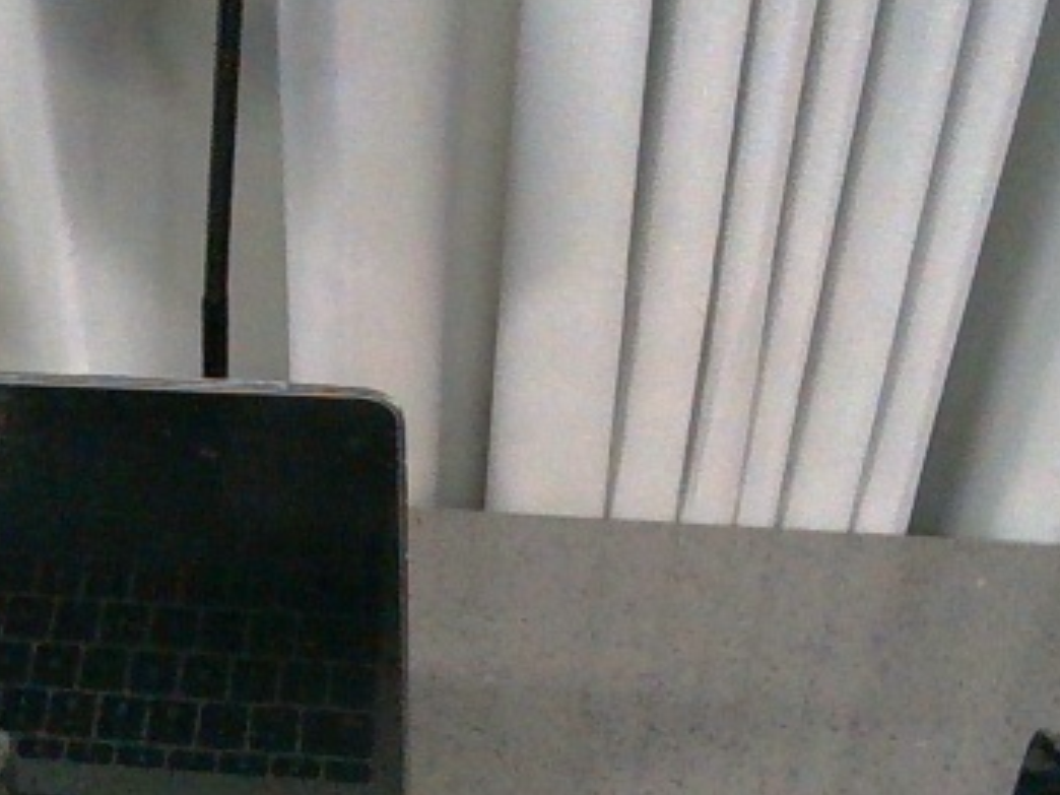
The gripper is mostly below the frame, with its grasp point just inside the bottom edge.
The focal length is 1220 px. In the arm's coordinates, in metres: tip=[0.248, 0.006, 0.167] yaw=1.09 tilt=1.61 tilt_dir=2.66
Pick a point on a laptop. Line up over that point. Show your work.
Laptop: pixel (175, 720)
Going straight down, the gripper lands: below the image
Offset right in the image ≈ -0.081 m
Offset up in the image ≈ 0.226 m
Image right, in the arm's axes = (cos(yaw), sin(yaw)) = (cos(1.09), sin(1.09)) = (0.462, 0.887)
Image up, in the arm's axes = (-sin(yaw), cos(yaw)) = (-0.887, 0.462)
Move = offset right × image right + offset up × image up = -0.081 × (0.462, 0.887) + 0.226 × (-0.887, 0.462) = (-0.238, 0.033) m
Target = tip + move = (0.248, 0.006) + (-0.238, 0.033) = (0.010, 0.039) m
Distance to move = √((-0.238)² + 0.033²) = 0.240 m
Lined up to begin with (within 0.02 m)? 0.240 ≥ 0.02, so no
